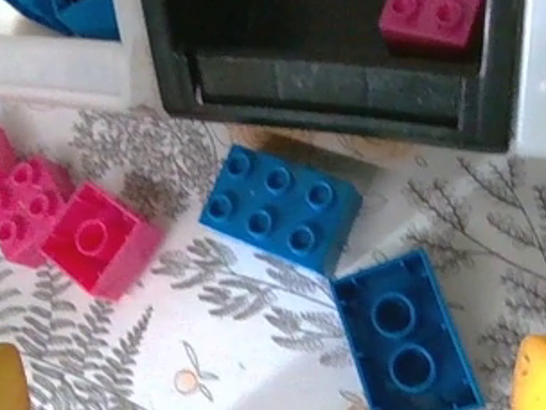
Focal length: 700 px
Suppose a straight sweep across the picture passes the blue lego located at (419, 380) and then the blue brick located at (270, 204). Does it end on the right or left side? left
After a left-right flip of the image, is the blue brick located at (270, 204) to the left or right of the blue lego located at (419, 380)? right
In a coordinate system for this image where y increases upward, would the blue lego located at (419, 380) get a higher y value than the blue brick located at (270, 204)? no
